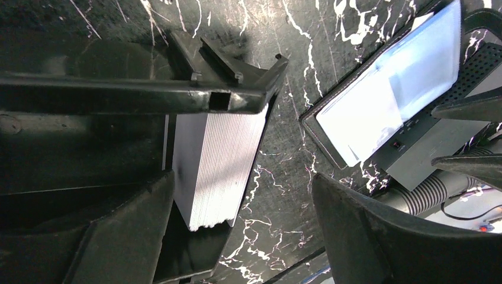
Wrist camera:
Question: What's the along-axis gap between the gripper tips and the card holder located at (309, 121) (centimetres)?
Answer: 7.1 centimetres

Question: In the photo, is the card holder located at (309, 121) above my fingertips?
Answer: yes

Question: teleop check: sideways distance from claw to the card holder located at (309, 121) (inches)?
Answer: right: 2.2 inches

